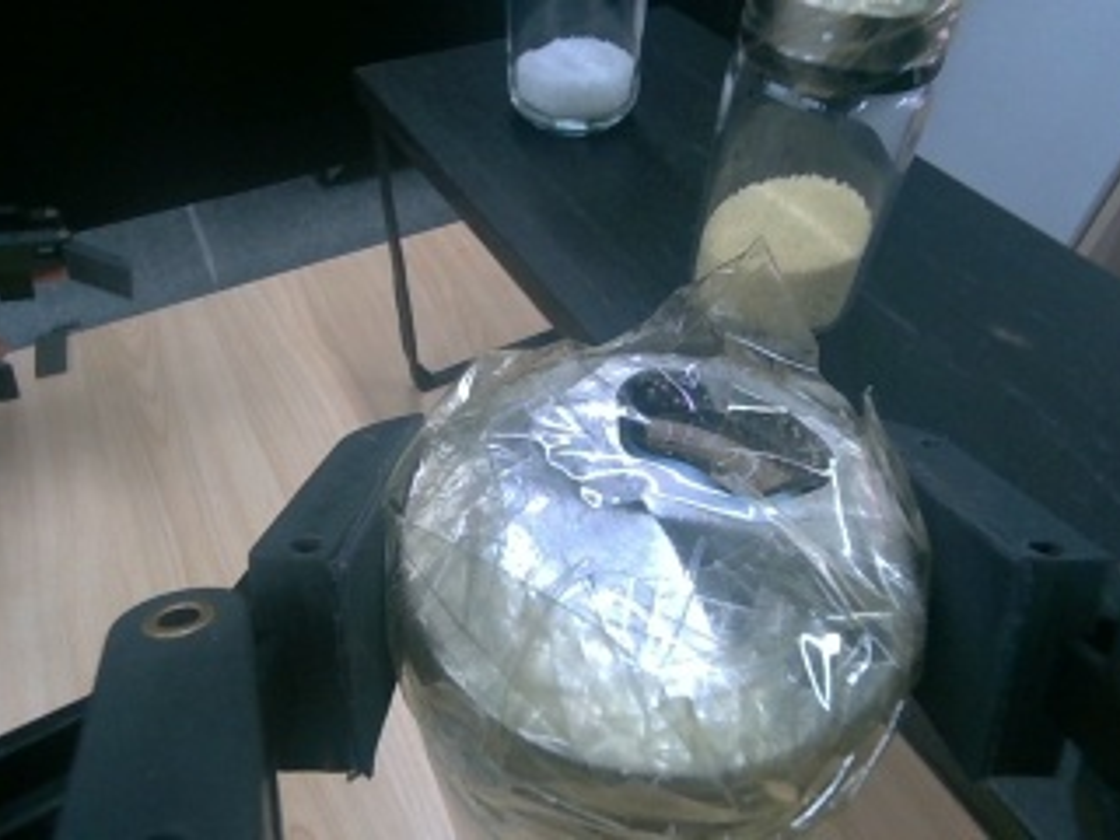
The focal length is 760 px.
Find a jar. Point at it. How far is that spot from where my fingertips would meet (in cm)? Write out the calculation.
Where the fingertips would meet: at (629, 479), depth ≈ 11.2 cm
Jar: at (834, 64), depth ≈ 20.0 cm
Ahead = object depth − fingertip depth = 20.0 − 11.2 = 8.8 cm
Right of the fingertips ≈ 6.1 cm
Down from the fingertips ≈ -10.3 cm
Straight-line distance = √(ahead² + right² + down²) = √(8.8² + 6.1² + (-10.3)²) = 14.9 cm
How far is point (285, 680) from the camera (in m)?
0.070
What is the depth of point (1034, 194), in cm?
150.8
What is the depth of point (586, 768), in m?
0.064
